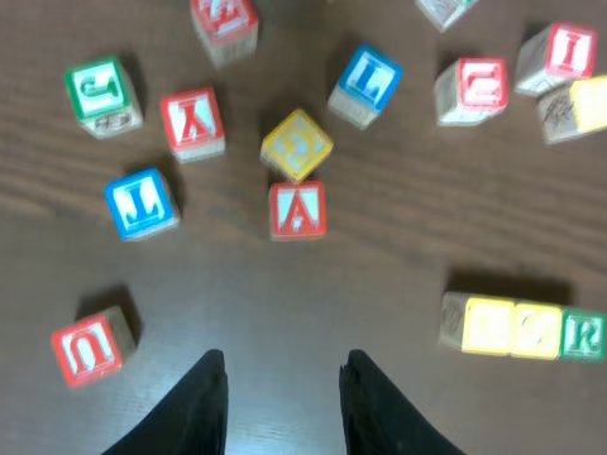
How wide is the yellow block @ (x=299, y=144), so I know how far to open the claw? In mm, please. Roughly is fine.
roughly 32 mm
